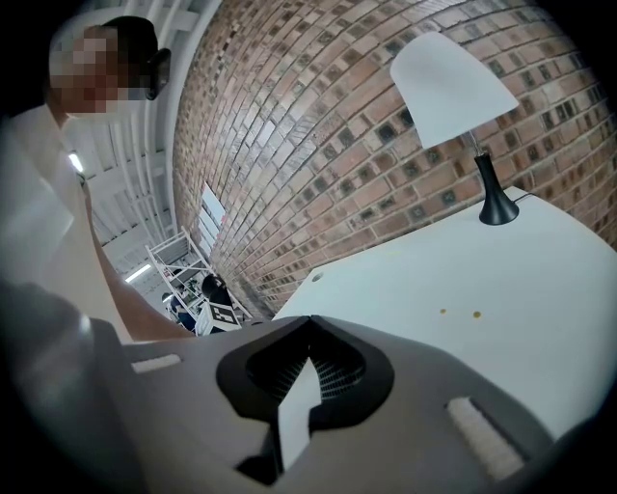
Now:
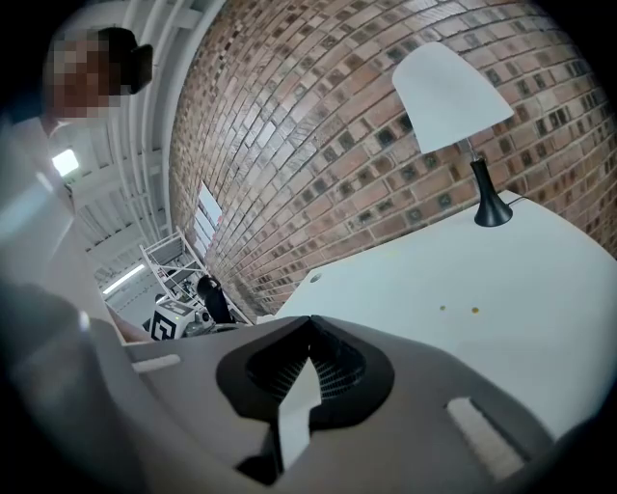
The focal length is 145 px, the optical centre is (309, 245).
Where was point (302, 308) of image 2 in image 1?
[302, 308]
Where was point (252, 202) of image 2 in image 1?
[254, 201]
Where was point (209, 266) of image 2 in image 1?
[214, 265]
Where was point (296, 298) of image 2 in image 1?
[297, 298]
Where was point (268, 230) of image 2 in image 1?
[270, 229]
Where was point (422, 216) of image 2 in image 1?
[425, 214]
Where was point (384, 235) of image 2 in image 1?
[386, 234]
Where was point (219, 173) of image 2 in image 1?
[221, 173]
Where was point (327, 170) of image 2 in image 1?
[327, 168]
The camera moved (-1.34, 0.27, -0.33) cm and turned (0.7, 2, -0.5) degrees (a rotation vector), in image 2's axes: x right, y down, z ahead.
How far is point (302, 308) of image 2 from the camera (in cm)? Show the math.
Same point in image 1: (302, 308)
Lens distortion: small
Corrected for the turn = (302, 308) rotated by (-0.7, -2, 0.5) degrees = (296, 310)
Disparity in x = 296 - 302 = -6 px, too small to triangulate
Depth ~ 44.0 cm
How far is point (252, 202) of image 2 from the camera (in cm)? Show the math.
Same point in image 1: (254, 201)
Lens distortion: small
Corrected for the turn = (254, 201) rotated by (-0.7, -2, 0.5) degrees = (249, 202)
Disparity in x = 249 - 252 = -3 px, too small to triangulate
Depth ~ 70.7 cm
